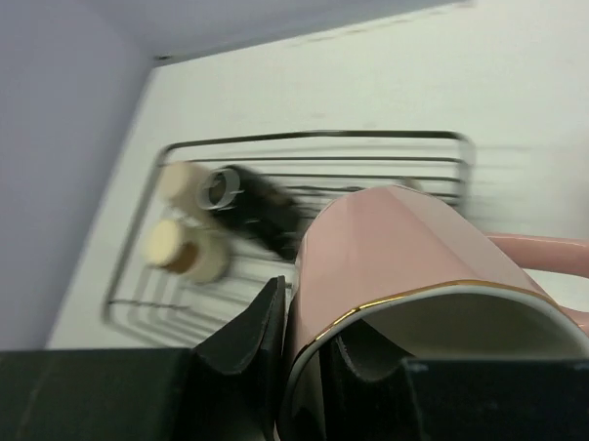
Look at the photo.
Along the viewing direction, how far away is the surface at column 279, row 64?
65.3 centimeters
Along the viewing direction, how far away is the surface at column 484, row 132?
42.2 centimeters
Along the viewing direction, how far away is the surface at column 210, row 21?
74.5 centimeters
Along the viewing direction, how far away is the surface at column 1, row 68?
64.5 centimeters
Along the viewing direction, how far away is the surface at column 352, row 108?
53.4 centimeters
